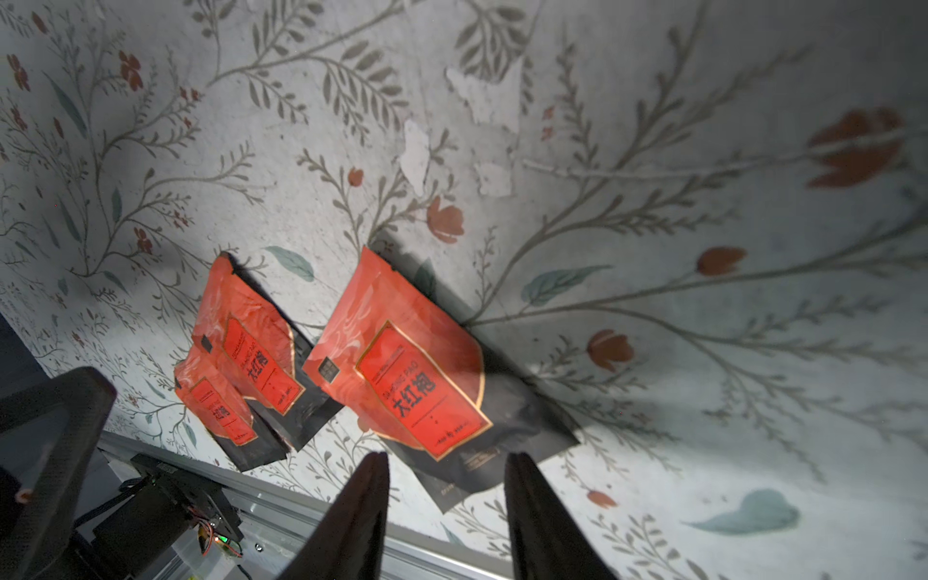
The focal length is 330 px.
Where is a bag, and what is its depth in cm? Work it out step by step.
Location: (208, 395)
Endpoints: (180, 363), (266, 463)
Size in the image = sqrt((266 - 180)^2 + (463 - 363)^2) = 132 px
True size ≈ 8.7 cm
Depth = focal length * true size / size in the image = 330 * 8.7 / 132 = 21.7 cm
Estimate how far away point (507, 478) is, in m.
0.096
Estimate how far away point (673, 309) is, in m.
0.079
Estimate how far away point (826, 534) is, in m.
0.085
